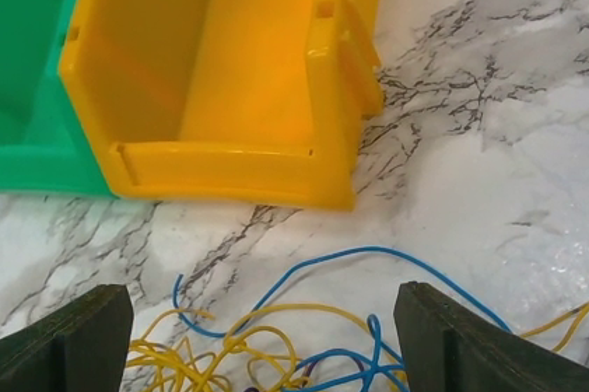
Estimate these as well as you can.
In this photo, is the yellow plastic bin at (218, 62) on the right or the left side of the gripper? left
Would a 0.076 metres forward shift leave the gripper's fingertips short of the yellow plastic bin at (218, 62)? yes
